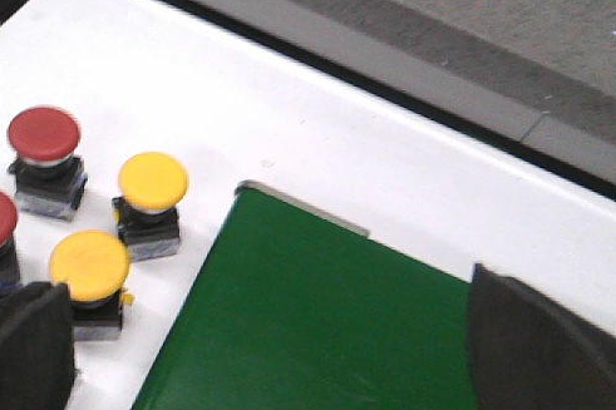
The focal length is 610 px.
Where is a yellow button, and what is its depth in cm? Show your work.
Location: (90, 260)
Opposite edges: (62, 240), (118, 289)
Span in the image = √((118 − 62)² + (289 − 240)²) = 74 px
True span ≈ 3.7 cm
Distance from the camera = focal length × true span ÷ span in the image = 610 × 3.7 ÷ 74 = 30.5 cm
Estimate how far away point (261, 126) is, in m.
0.476
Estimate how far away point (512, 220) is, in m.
0.479
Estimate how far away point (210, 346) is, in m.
0.299
